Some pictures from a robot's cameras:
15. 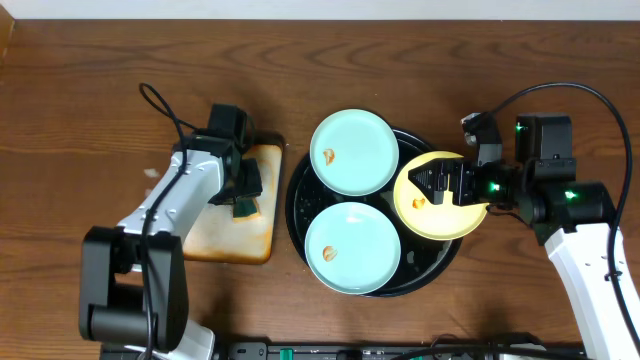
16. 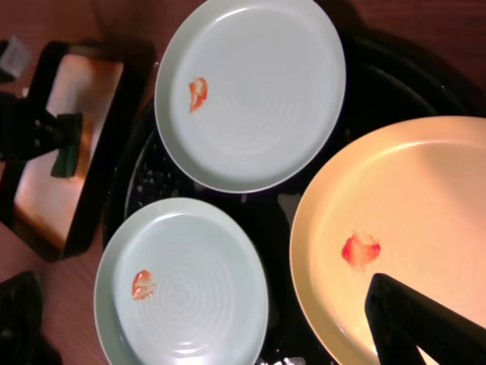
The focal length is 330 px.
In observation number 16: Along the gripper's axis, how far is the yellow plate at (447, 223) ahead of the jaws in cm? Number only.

11.4

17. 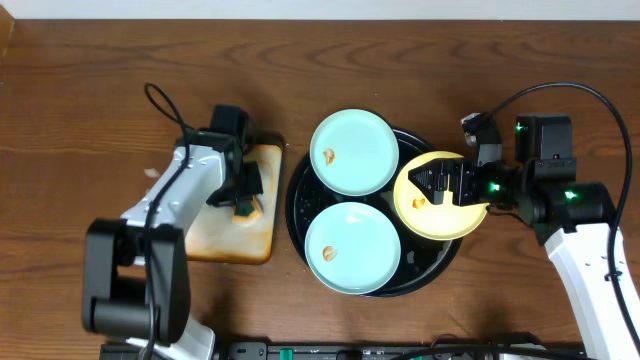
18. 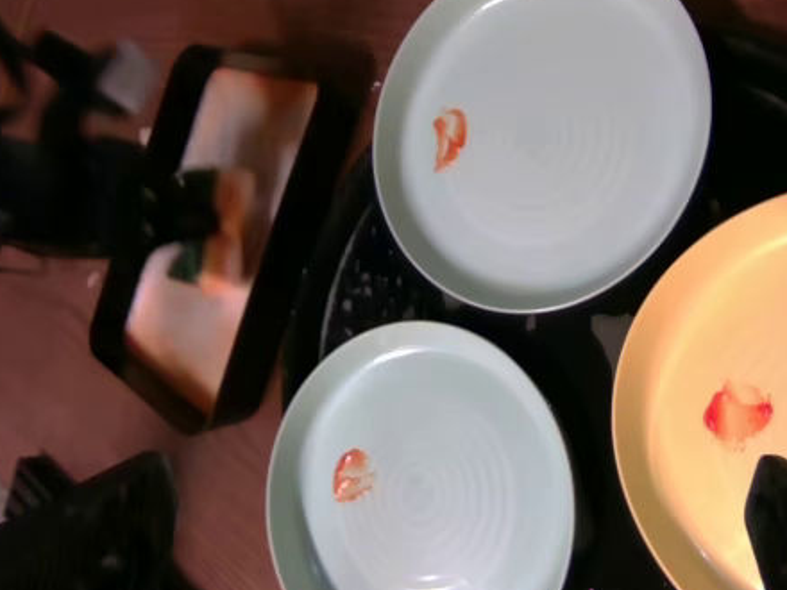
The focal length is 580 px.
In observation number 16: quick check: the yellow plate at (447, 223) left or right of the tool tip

right

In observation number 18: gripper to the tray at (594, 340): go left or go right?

right

